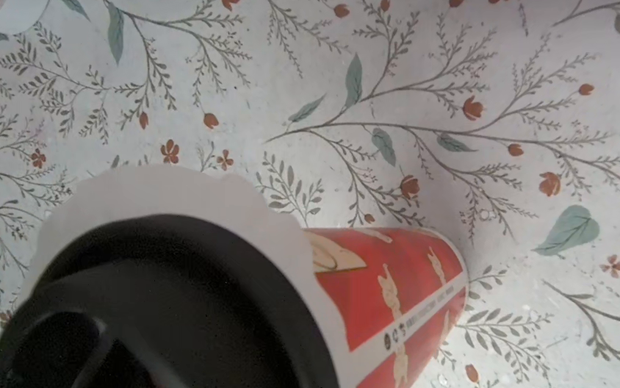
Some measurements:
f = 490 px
Find the depth of the spot at 500,115. [millimetres] Answer in JSON. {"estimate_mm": 248}
Which is the more distant of the spot at 161,29 and the spot at 509,46? Answer in JSON. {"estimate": "spot at 161,29"}
How far off is the spot at 4,165 from the spot at 500,115? [millimetres] Answer in JSON. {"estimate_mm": 395}
In terms of distance to the camera, which is greater: the spot at 65,91 or the spot at 596,211? Answer in JSON. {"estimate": "spot at 65,91"}
is the spot at 618,374 behind the spot at 4,165 depth-wise
Answer in JSON. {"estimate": false}
